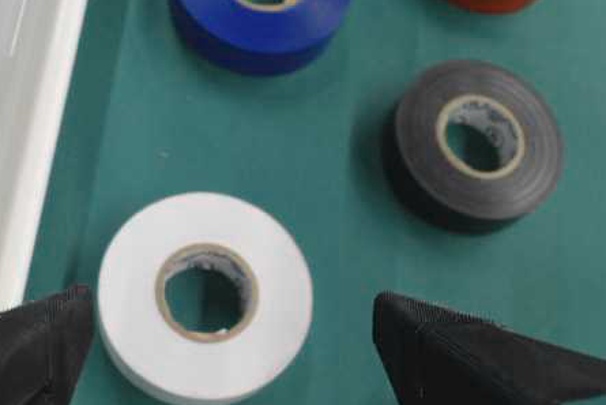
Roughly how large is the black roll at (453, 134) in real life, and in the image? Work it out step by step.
Real size ~ 6.7 cm
Endpoints: (403, 96), (541, 202)
Size in pixels = sqrt((541 - 403)**2 + (202 - 96)**2) = 174 px
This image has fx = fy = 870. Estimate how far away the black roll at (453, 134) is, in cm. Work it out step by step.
Depth = focal length * real size / size in pixels = 870 * 6.7 / 174 = 33.5 cm
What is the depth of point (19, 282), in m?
0.266
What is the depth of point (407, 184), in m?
0.334
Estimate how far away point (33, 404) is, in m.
0.142
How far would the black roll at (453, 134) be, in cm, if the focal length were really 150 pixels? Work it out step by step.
Depth = focal length * real size / size in pixels = 150 * 6.7 / 174 = 5.8 cm
